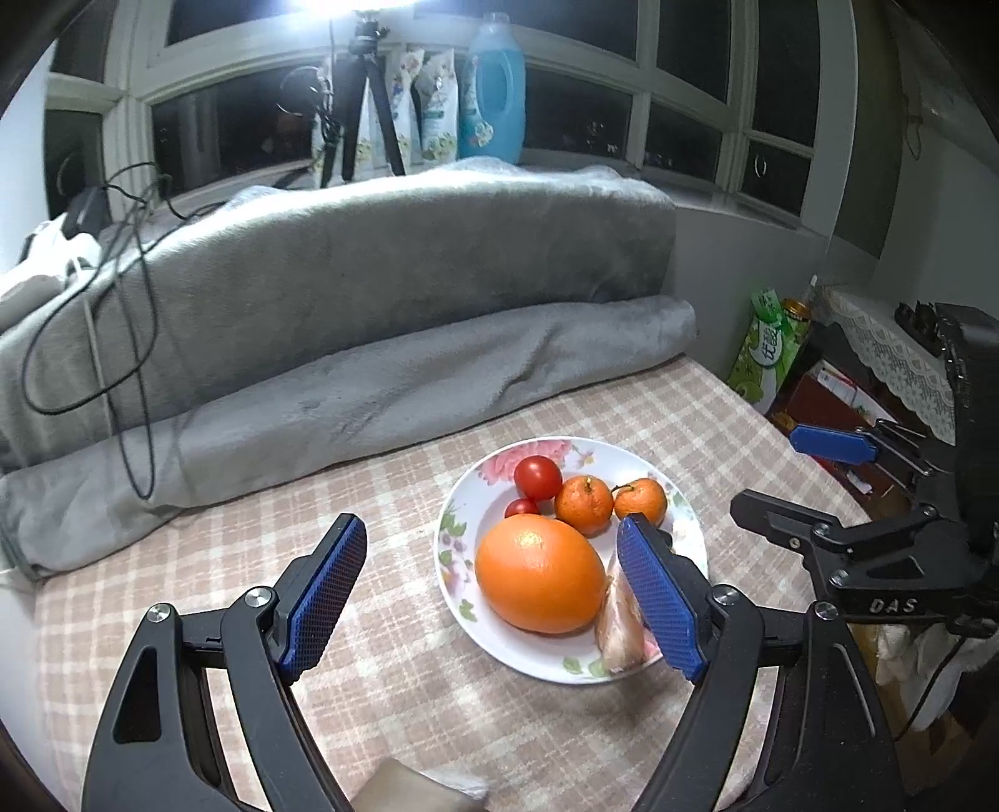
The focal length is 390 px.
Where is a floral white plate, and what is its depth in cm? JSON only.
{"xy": [476, 503], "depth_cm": 25.3}
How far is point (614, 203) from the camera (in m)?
0.33
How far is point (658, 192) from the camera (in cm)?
36.8
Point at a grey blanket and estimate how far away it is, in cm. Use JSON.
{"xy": [404, 390], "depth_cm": 31.1}
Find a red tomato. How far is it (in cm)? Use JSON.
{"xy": [536, 475], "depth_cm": 25.2}
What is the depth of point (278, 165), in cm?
71.1
